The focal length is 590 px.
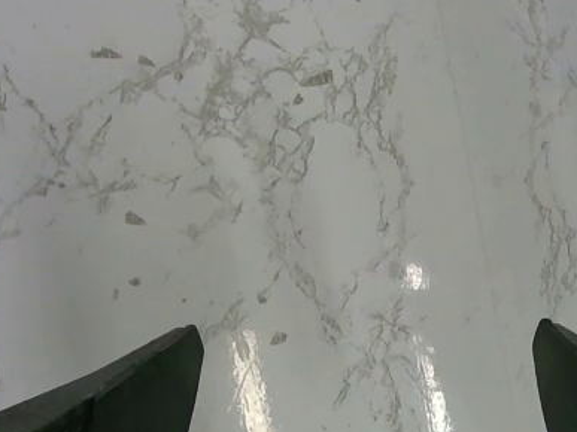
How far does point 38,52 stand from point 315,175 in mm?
163

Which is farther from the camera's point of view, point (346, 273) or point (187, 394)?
point (346, 273)

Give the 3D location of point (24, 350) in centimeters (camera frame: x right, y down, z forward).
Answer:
(-12.7, 6.6, 29.6)

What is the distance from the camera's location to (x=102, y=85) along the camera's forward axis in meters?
0.335

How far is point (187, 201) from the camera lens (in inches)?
13.38

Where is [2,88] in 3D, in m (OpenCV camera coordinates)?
(-0.141, -0.063, 0.317)

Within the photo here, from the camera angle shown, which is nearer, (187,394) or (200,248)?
(187,394)

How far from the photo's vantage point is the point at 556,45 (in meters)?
0.483

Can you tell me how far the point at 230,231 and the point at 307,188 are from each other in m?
0.058

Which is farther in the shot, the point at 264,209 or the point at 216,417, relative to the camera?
the point at 264,209

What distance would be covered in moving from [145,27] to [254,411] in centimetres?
22.6

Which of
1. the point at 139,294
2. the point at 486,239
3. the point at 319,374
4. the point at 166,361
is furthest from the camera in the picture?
the point at 486,239

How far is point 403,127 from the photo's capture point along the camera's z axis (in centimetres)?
40.5

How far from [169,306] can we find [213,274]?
1.18 inches

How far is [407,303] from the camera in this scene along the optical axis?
0.381 meters

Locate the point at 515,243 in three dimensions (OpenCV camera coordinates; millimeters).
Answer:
(172, 20, 426)

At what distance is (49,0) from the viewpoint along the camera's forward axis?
0.334 metres

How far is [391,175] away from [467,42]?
134mm

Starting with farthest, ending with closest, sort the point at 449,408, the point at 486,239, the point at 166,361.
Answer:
1. the point at 486,239
2. the point at 449,408
3. the point at 166,361

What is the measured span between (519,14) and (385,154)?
0.631 feet

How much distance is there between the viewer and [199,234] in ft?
1.112

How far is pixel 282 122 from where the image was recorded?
14.61 inches

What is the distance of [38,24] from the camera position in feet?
1.080
